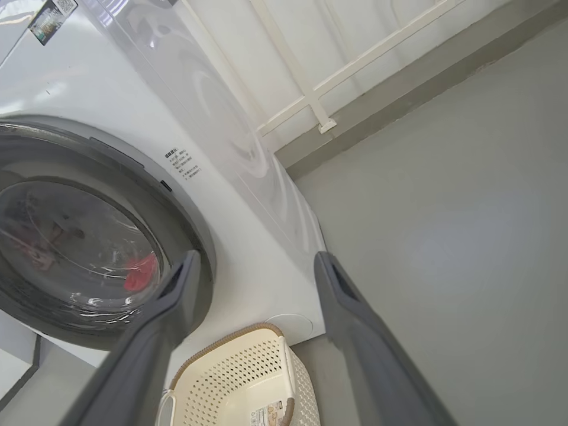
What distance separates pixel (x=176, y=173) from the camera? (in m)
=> It's about 0.393 metres away.
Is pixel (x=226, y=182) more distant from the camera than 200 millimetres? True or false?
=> True
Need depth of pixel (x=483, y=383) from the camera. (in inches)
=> Depth: 17.4 inches.
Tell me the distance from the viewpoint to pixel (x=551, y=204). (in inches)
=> Looks like 22.5 inches.
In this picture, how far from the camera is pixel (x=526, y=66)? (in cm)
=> 88.3 centimetres from the camera.
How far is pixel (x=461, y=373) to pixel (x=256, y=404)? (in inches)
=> Just about 15.4 inches.
